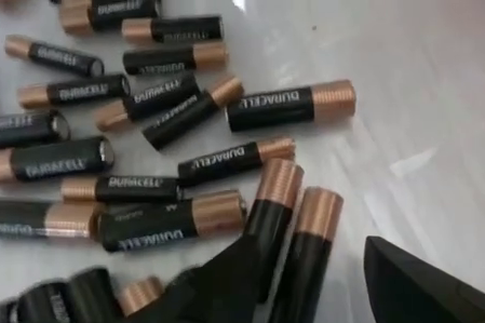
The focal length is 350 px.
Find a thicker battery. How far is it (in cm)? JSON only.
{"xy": [304, 265], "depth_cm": 11.0}
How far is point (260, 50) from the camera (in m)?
0.152
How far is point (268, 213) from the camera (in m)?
0.116
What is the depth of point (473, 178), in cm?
12.9
